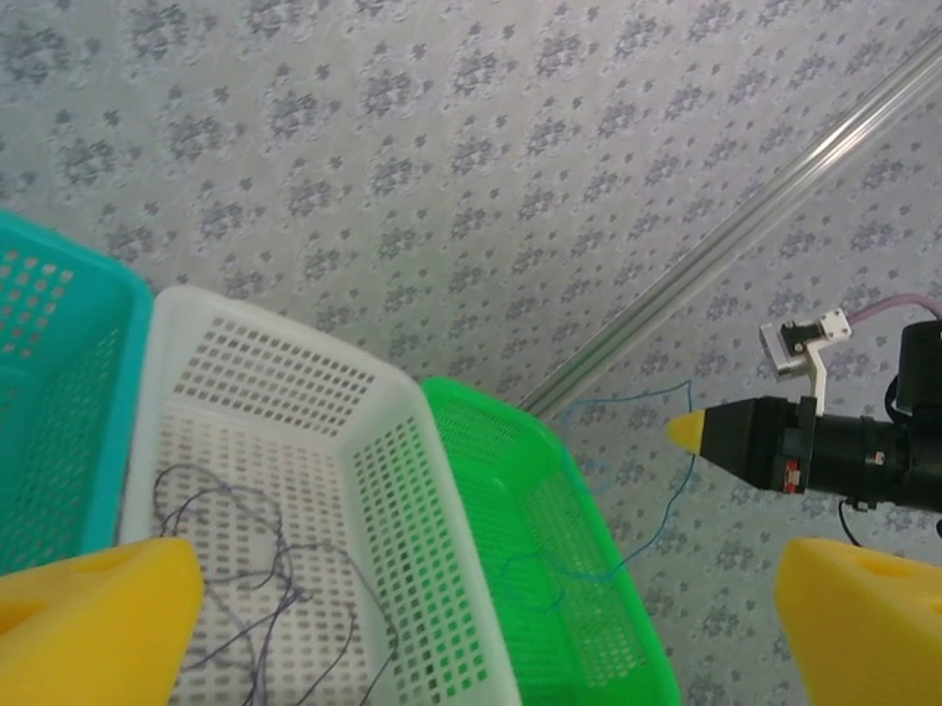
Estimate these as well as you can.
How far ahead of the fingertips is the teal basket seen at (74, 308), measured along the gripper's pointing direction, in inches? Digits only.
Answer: 12.2
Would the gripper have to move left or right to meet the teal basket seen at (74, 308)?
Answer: left
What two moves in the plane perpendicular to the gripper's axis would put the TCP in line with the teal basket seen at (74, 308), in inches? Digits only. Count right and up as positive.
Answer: (-11.5, -2.9)
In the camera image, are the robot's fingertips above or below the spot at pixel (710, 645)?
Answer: above
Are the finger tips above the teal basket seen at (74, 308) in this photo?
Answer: no
